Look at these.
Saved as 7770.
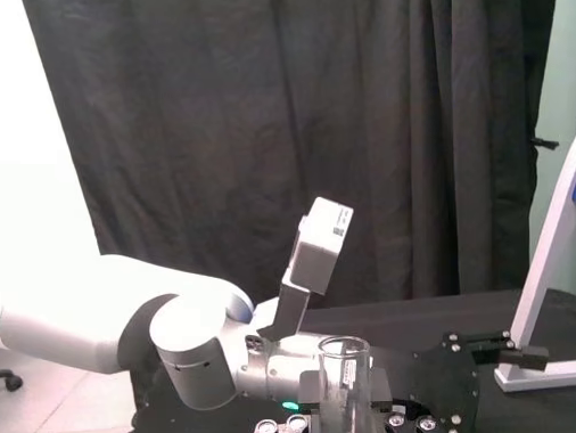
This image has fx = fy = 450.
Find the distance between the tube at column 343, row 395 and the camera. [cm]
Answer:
14
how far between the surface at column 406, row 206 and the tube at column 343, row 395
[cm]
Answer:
95
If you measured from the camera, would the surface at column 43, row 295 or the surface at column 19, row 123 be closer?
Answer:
surface at column 43, row 295
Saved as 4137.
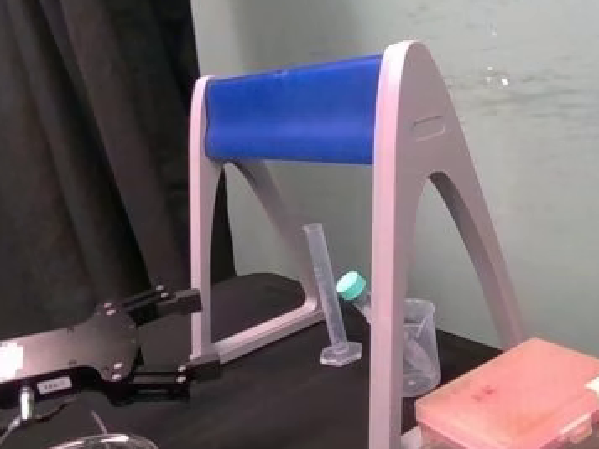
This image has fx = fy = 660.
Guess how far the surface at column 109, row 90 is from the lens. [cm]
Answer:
98
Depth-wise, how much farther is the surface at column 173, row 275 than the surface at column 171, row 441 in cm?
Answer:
49
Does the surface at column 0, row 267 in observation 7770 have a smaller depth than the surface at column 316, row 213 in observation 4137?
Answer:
yes
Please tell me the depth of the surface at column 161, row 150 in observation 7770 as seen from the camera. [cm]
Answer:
124
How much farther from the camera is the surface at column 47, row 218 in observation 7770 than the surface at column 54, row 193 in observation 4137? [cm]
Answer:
51
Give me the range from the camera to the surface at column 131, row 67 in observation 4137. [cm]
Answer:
99
